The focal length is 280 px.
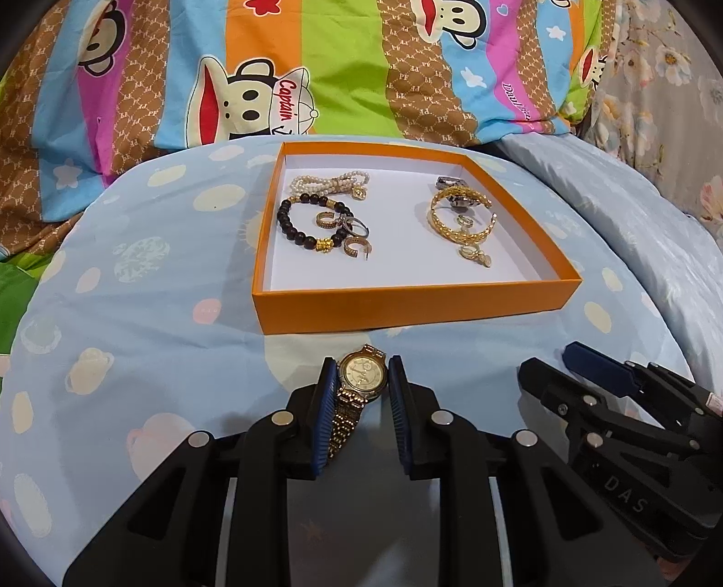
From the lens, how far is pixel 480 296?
0.467ft

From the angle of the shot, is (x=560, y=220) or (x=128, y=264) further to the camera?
(x=560, y=220)

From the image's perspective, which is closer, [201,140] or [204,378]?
[204,378]

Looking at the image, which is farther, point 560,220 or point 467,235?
point 560,220

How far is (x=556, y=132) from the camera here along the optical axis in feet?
1.836

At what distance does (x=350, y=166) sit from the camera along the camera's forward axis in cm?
27.8

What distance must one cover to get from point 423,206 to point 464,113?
30.5 cm

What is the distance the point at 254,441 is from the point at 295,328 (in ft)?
0.257

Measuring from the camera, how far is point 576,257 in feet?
0.759

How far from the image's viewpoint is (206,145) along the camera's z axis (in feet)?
1.035

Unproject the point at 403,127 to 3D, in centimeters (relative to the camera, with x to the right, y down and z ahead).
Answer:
(7.4, -29.2, 43.1)

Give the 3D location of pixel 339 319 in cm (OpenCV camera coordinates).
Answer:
(-1.1, 1.3, 13.8)

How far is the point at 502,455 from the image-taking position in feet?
0.203

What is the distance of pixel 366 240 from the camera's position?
0.194 meters

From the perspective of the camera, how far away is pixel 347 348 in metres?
0.141

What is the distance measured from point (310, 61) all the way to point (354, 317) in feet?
1.481

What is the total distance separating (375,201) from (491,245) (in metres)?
0.108

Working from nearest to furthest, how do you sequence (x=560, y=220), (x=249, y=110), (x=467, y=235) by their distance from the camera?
(x=467, y=235)
(x=560, y=220)
(x=249, y=110)

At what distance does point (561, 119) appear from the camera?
59.0 cm

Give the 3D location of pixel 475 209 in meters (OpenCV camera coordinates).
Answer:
(0.113, -0.083, 0.256)

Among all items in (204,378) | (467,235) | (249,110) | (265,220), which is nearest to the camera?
(204,378)

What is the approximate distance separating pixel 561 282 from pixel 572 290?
2.4 centimetres

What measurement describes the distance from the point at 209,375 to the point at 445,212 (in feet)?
0.740
